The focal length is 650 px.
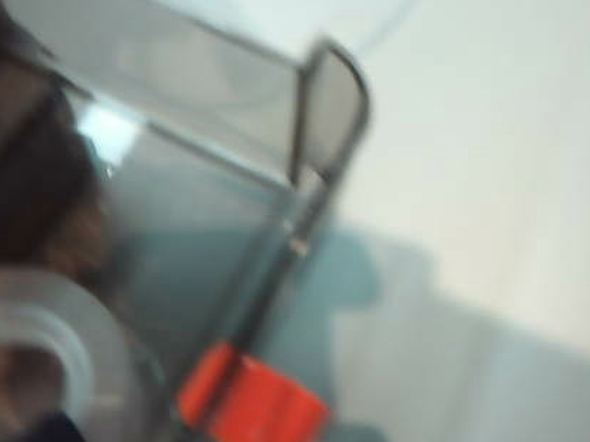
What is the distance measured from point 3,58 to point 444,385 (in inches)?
5.95

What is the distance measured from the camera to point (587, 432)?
195 mm

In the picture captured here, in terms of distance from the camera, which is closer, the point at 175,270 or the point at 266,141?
the point at 175,270

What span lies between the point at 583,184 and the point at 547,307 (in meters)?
0.054

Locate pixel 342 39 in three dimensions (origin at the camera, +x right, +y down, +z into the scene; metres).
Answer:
(0.019, -0.072, 0.261)

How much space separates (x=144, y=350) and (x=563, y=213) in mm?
153

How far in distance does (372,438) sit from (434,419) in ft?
0.066

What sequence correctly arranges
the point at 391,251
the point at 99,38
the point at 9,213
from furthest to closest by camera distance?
1. the point at 99,38
2. the point at 391,251
3. the point at 9,213

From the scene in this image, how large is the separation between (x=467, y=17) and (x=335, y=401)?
17.0 cm

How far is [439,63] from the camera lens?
26.0 centimetres

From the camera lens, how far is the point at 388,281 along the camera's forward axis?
0.214m

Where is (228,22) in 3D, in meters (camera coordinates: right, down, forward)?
(-0.025, -0.077, 0.260)

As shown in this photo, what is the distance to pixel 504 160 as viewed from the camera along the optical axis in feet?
0.789

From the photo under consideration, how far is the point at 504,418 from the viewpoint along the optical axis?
0.641ft

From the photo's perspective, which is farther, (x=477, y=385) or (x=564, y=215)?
(x=564, y=215)

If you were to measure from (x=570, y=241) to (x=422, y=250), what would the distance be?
55mm

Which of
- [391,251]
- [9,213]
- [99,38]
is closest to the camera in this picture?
[9,213]

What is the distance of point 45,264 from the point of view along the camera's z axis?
0.684 ft

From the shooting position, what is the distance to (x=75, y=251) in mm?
211

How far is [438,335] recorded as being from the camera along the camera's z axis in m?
0.207

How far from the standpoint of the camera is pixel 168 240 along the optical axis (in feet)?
0.708

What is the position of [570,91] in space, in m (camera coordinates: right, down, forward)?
(0.111, -0.052, 0.259)

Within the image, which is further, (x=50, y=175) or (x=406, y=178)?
(x=406, y=178)
